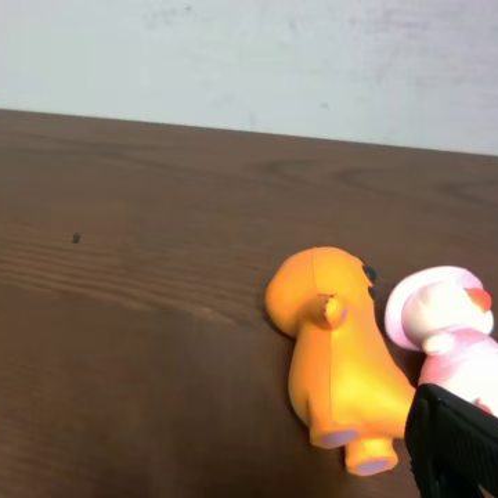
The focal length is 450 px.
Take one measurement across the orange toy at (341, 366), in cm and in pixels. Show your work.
Physical size ≈ 13.2 cm
Edges: (302, 252), (378, 472)
Apparent size = sqrt((378 - 302)^2 + (472 - 252)^2) = 233 px
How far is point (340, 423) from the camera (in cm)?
22.0
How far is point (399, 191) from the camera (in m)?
0.48
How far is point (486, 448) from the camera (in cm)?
6.8
